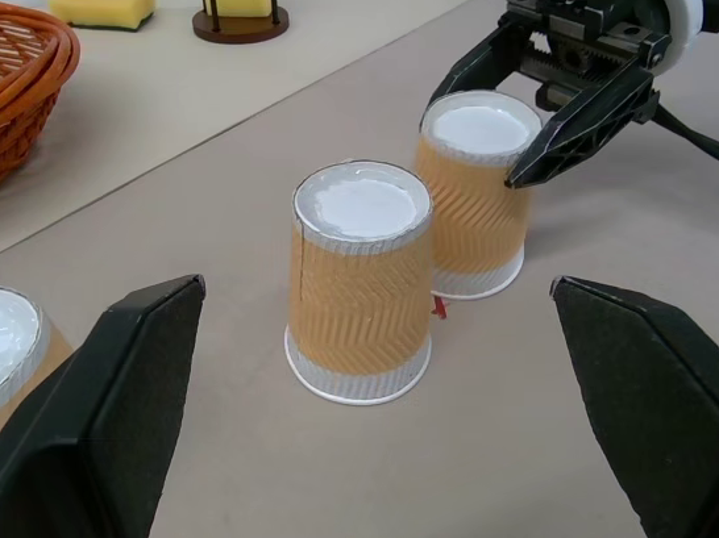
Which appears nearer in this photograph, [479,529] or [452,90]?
[479,529]

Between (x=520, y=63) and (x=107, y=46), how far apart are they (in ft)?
1.39

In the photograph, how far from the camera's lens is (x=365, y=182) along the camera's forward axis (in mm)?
207

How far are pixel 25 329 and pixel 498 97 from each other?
0.21 metres

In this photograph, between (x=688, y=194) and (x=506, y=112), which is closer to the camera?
(x=506, y=112)

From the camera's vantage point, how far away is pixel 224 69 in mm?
472

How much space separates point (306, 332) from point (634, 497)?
148 mm

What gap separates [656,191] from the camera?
341 millimetres

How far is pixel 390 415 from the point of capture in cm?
22.3

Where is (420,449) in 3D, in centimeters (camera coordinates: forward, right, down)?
(21.1, 2.4, 7.2)

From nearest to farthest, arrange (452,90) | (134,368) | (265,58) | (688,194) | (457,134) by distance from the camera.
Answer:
(134,368) < (457,134) < (452,90) < (688,194) < (265,58)

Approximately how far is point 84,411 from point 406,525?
0.519 feet

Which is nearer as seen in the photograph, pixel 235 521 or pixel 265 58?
pixel 235 521

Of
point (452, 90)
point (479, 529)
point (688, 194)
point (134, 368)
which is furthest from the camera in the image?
point (688, 194)

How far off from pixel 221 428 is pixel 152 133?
10.13 inches

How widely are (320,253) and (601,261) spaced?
0.593 ft

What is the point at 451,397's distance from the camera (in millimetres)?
229

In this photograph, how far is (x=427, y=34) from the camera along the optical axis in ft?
1.78

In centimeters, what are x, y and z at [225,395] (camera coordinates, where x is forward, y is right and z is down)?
(22.7, -5.8, 5.5)

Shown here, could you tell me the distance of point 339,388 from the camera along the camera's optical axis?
8.78 inches

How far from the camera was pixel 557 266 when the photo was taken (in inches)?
11.36

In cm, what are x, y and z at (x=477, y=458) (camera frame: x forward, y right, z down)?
(20.9, 4.6, 7.5)

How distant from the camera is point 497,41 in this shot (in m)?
0.27
